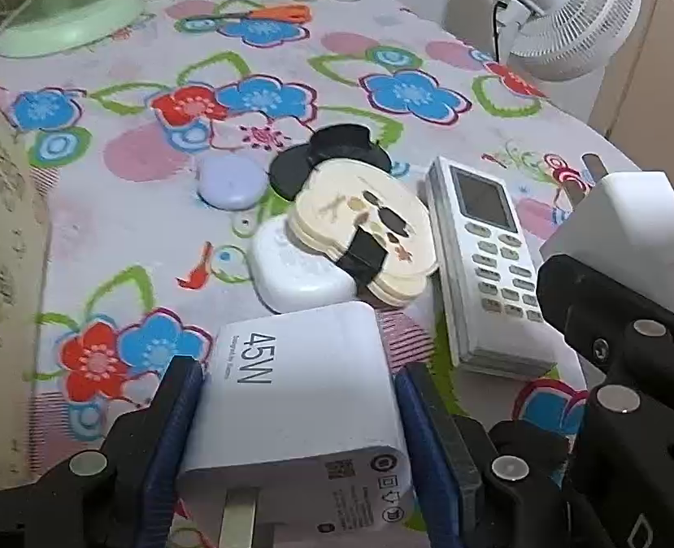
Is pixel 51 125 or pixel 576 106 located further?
pixel 576 106

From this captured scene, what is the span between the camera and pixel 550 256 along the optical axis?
0.124m

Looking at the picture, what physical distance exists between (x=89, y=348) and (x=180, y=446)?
0.129m

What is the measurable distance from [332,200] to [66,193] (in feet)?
0.525

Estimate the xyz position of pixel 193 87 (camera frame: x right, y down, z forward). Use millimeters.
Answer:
(-107, -139, 345)

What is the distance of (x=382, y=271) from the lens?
0.689 ft

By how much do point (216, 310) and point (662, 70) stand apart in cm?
125.6

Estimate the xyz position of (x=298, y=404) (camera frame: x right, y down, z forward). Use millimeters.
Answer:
(-8, 27, 101)

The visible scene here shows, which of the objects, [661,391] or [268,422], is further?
[268,422]

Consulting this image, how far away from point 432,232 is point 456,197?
21 mm

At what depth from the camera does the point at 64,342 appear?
7.75 inches

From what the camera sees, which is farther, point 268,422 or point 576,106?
point 576,106

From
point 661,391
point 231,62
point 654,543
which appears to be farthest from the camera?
point 231,62

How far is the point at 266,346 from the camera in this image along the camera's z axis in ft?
0.397

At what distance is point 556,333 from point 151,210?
214 mm

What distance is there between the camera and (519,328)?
194 millimetres

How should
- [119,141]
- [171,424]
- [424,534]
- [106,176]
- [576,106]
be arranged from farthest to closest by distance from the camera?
[576,106], [119,141], [106,176], [424,534], [171,424]

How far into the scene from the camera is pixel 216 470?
3.45 inches

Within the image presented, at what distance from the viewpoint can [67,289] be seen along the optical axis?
0.216m

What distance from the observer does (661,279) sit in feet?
0.319

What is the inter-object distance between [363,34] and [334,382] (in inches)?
16.07

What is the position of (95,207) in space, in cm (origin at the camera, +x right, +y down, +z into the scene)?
(-13.4, -3.6, 25.3)

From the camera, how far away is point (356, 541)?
0.157m
